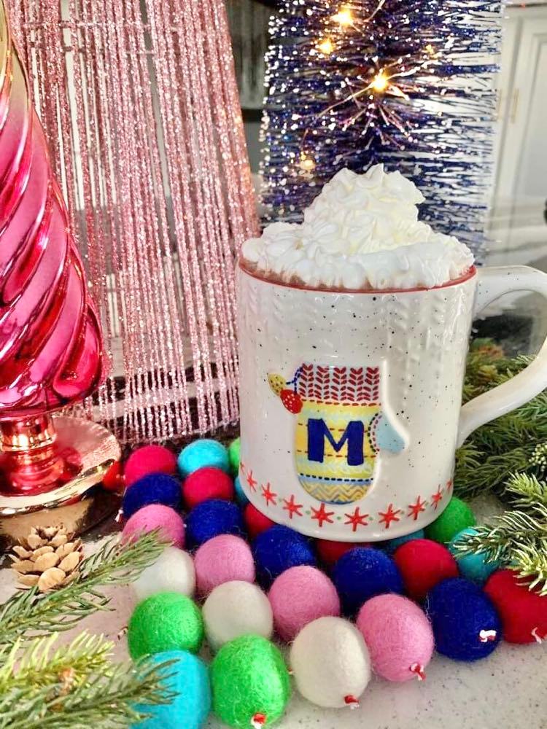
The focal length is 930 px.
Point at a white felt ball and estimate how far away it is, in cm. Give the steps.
Location: (330, 663)
Edges: (321, 617), (340, 706)
Size in pixels = √((340 − 321)² + (706 − 617)²) = 91 px
True size ≈ 2.7 cm
Depth = focal length × true size ÷ size in pixels = 930 × 2.7 ÷ 91 = 27.6 cm
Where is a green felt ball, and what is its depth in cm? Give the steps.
Location: (165, 625)
Edges: (127, 634), (200, 617)
Size in pixels = √((200 − 127)² + (634 − 617)²) = 75 px
True size ≈ 2.4 cm
Depth = focal length × true size ÷ size in pixels = 930 × 2.4 ÷ 75 = 29.8 cm
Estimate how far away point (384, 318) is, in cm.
30.2
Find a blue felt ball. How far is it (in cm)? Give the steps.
Location: (462, 620)
Edges: (442, 582), (483, 657)
Size in pixels = √((483 − 442)² + (657 − 582)²) = 85 px
True size ≈ 2.7 cm
Depth = focal length × true size ÷ size in pixels = 930 × 2.7 ÷ 85 = 29.5 cm
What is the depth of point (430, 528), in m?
0.347
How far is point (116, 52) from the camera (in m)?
0.384
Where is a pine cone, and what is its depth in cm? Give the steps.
Location: (47, 558)
Edges: (16, 571), (81, 543)
Size in pixels = √((81 − 16)² + (571 − 543)²) = 71 px
True size ≈ 2.4 cm
Depth = focal length × true size ÷ size in pixels = 930 × 2.4 ÷ 71 = 31.4 cm
